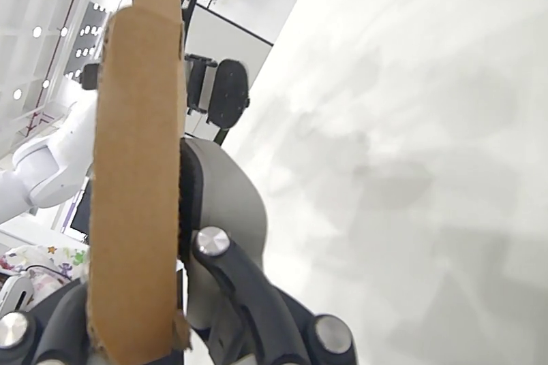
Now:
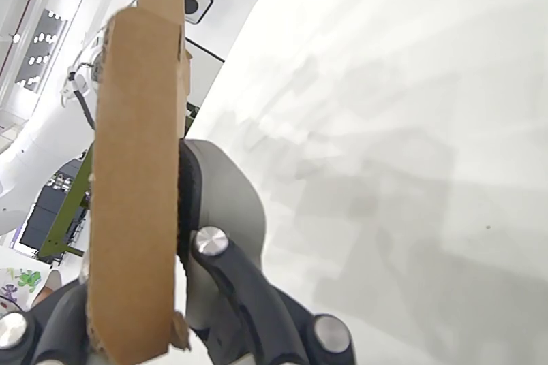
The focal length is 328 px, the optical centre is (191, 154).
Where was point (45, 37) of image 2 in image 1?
[90, 29]
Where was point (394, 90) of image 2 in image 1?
[466, 59]
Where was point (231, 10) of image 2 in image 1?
out of view
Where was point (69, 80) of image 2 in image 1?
hidden
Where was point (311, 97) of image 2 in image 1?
[370, 72]
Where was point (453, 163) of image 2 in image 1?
[534, 133]
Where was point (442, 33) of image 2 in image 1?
out of view
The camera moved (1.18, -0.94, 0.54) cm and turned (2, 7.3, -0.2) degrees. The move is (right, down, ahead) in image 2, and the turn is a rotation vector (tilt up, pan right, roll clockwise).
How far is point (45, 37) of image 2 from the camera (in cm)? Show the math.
In image 1: (90, 29)
Lens distortion: small
Without the rotation = (90, 29) rotated by (-2, -7.3, 0.2) degrees = (44, 36)
Shift in x = 44 − 45 = -1 px, too small to triangulate
Depth by eye ≈ 564.2 cm
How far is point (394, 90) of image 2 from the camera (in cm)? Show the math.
In image 1: (466, 59)
Lens distortion: too large to triangulate
Depth by eye ≈ 23.6 cm
